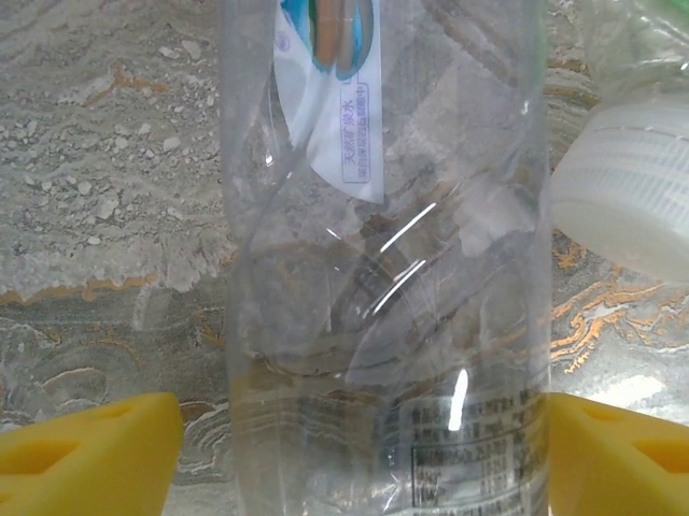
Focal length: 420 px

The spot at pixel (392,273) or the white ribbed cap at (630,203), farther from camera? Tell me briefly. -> The spot at pixel (392,273), I'd say.
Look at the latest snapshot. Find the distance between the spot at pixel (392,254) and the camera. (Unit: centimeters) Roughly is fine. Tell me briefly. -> Depth: 11 cm.
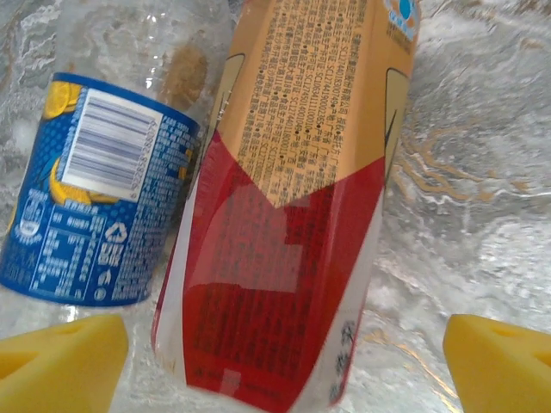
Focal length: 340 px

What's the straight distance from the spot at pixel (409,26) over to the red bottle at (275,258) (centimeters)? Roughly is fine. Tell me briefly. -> Roughly 8 cm.
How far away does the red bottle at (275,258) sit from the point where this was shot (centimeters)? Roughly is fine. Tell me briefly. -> Looks like 9 cm.
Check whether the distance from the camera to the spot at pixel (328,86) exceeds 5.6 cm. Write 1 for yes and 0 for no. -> 1
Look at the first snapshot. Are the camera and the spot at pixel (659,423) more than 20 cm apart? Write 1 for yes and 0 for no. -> 0
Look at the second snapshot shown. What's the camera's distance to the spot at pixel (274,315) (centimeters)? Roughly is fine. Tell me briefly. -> Roughly 9 cm.
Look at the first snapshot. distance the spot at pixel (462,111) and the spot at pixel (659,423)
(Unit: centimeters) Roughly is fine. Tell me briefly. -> Close to 8 cm.
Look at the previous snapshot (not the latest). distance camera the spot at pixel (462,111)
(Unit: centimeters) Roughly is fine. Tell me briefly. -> Looks like 10 cm.
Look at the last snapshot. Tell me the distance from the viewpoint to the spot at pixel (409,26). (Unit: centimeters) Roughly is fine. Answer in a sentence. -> The depth is 11 cm.
